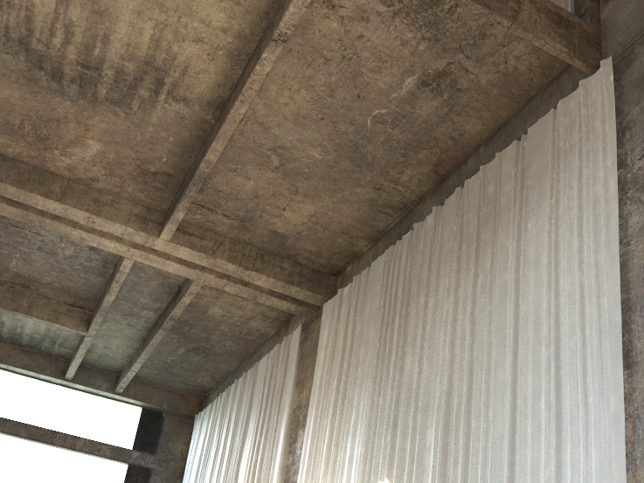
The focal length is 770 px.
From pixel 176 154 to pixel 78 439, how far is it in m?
11.6

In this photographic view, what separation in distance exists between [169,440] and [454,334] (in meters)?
14.3

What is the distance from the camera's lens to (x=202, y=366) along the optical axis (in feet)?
67.8

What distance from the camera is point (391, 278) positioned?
1266cm

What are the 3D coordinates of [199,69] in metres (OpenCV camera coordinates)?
(-1.72, -2.39, 11.33)

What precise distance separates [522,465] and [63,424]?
1776 inches

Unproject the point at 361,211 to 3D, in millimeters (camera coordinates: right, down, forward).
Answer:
(689, -503, 13653)

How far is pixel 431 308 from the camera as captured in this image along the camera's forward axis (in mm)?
10988

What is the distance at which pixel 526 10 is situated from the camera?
9.42 m

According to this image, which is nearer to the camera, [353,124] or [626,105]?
[626,105]

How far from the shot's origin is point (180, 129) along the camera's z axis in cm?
1249

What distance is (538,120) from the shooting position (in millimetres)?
10223

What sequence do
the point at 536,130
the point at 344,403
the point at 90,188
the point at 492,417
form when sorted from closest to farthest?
the point at 492,417
the point at 536,130
the point at 344,403
the point at 90,188

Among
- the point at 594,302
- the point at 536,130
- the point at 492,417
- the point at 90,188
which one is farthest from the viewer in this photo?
the point at 90,188

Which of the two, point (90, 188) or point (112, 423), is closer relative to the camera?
point (90, 188)

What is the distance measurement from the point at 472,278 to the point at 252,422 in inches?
331

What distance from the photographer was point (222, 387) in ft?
69.4

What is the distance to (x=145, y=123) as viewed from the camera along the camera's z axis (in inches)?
492

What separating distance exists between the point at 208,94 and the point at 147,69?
92 centimetres

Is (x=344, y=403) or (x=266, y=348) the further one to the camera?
(x=266, y=348)

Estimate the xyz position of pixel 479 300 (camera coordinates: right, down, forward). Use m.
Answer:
(2.02, 0.76, 9.82)

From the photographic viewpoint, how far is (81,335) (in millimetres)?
20001

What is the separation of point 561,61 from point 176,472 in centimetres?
1639
